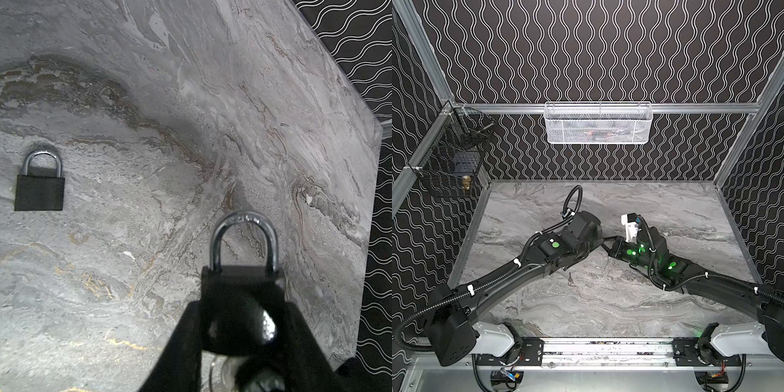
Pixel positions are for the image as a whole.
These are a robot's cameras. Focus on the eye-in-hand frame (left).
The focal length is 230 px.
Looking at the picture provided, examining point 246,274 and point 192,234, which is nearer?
point 246,274

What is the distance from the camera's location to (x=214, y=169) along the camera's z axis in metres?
0.32

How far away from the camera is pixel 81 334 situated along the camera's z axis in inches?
10.23

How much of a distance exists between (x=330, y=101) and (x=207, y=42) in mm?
314

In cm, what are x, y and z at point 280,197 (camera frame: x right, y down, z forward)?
(14.7, 0.2, 38.8)

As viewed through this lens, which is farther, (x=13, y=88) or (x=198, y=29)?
(x=198, y=29)

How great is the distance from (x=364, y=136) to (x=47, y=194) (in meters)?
0.66

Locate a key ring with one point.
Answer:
(219, 375)

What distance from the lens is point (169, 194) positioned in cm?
29.6

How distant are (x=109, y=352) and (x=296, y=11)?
570 millimetres

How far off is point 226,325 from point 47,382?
239 millimetres

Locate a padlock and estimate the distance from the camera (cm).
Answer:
[243,286], 8.6 cm

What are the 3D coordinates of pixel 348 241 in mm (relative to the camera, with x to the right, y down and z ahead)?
(358, 101, 497)

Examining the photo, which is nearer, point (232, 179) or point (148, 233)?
point (148, 233)

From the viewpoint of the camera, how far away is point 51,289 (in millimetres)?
248

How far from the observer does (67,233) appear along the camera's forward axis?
25.2cm

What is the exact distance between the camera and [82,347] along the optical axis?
10.26 inches

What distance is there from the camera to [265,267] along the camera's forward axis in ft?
0.30

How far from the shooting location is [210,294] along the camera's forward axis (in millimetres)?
89
